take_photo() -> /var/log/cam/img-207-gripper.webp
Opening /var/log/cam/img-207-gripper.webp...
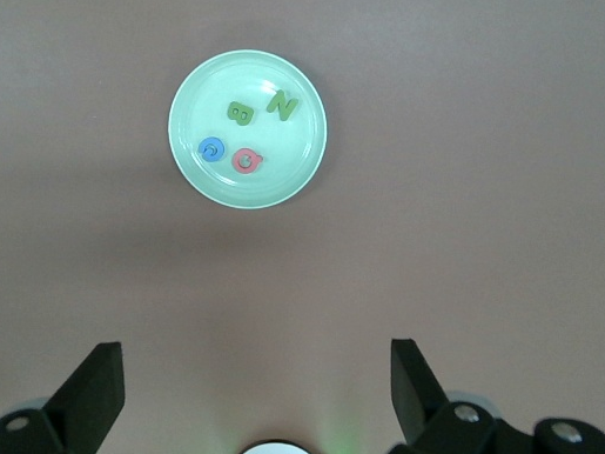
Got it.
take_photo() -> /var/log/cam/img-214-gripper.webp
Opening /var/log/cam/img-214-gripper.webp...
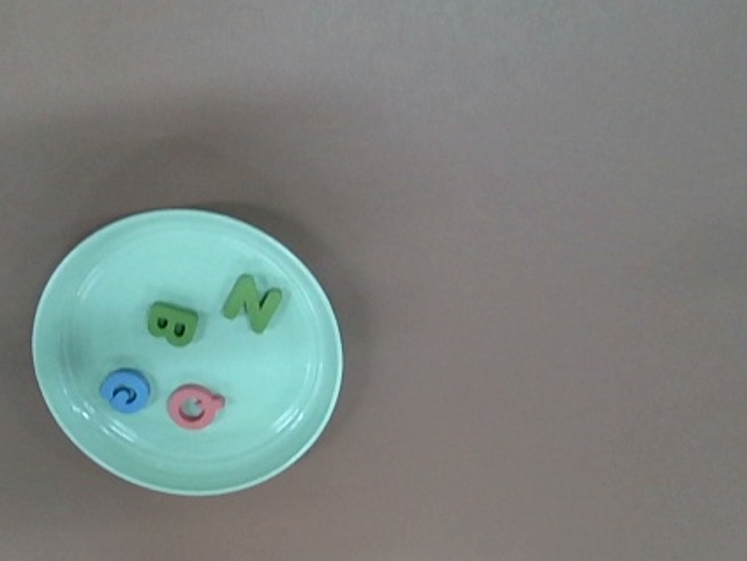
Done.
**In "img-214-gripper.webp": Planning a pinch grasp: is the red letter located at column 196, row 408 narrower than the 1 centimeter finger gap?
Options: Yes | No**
No

